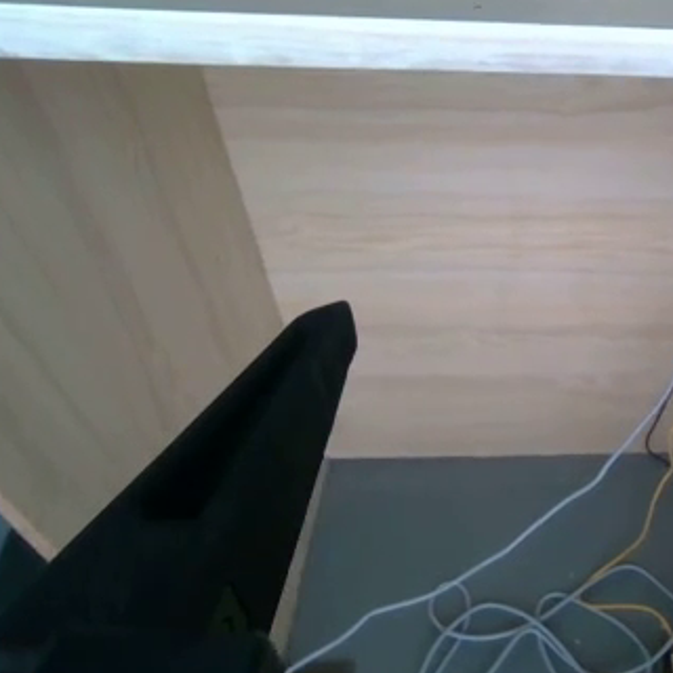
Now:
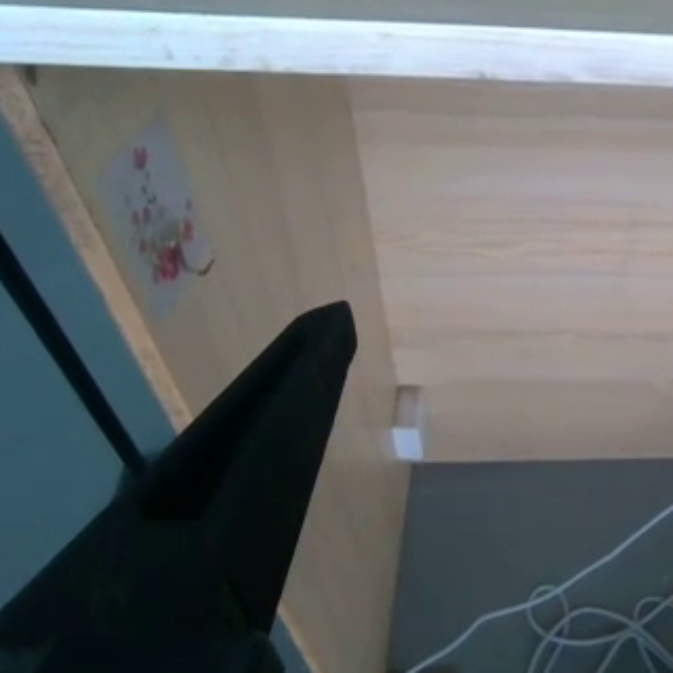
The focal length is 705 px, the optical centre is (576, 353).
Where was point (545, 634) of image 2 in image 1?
[444, 629]
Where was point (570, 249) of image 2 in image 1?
[452, 241]
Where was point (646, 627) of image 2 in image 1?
[546, 623]
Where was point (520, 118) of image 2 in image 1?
[380, 111]
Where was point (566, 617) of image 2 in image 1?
[467, 612]
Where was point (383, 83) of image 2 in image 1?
[237, 76]
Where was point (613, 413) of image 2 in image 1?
[523, 408]
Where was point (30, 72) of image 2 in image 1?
out of view
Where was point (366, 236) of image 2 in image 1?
[241, 228]
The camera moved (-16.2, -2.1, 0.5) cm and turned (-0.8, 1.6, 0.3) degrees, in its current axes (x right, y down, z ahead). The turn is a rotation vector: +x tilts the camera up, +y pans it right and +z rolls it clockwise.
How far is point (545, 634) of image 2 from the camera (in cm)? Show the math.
In image 1: (444, 629)
Lens distortion: small
Corrected for the turn = (444, 629) rotated by (0.8, -1.6, -0.3) degrees = (426, 620)
Disparity in x = 426 - 545 = -119 px
Pixels from centre = 426 - 576 = -150 px
Depth = (focal length · move right - pixels from centre · move ahead) / disparity = (705 · (-16.2) - (-150) · 0.5) / (-119) = (-11421 - (-75)) / (-119) = -11346 / (-119) = 95.3 cm
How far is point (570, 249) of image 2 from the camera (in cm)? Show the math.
In image 1: (452, 241)
Lens distortion: small
Corrected for the turn = (452, 241) rotated by (0.8, -1.6, -0.3) degrees = (431, 231)
Disparity in x = 431 - 570 = -139 px
Pixels from centre = 431 - 576 = -145 px
Depth = (focal length · move right - pixels from centre · move ahead) / disparity = (705 · (-16.2) - (-145) · 0.5) / (-139) = (-11421 - (-72.5)) / (-139) = -11348.5 / (-139) = 81.6 cm
